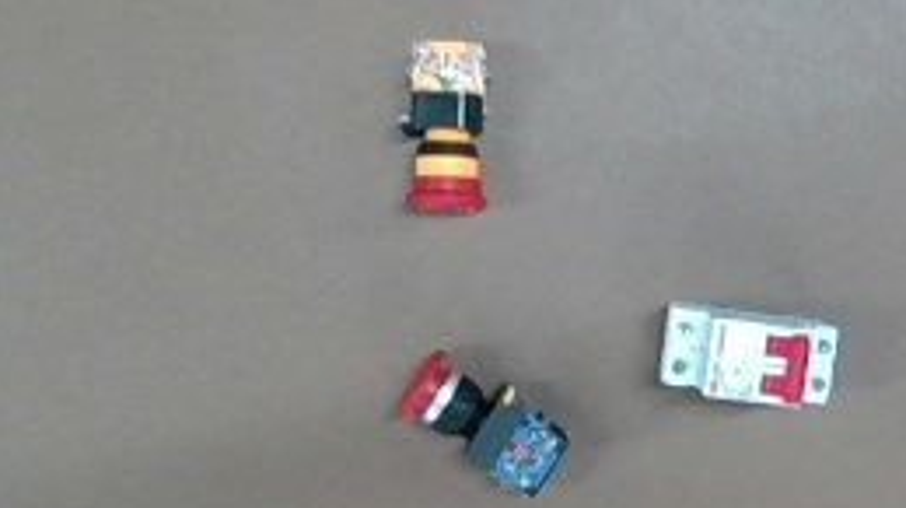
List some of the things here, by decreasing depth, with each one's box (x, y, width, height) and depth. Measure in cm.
small toy figure: [395, 350, 175, 147], 63.4 cm
small toy figure: [399, 39, 87, 175], 61.9 cm
small toy figure: [658, 301, 182, 109], 59.8 cm

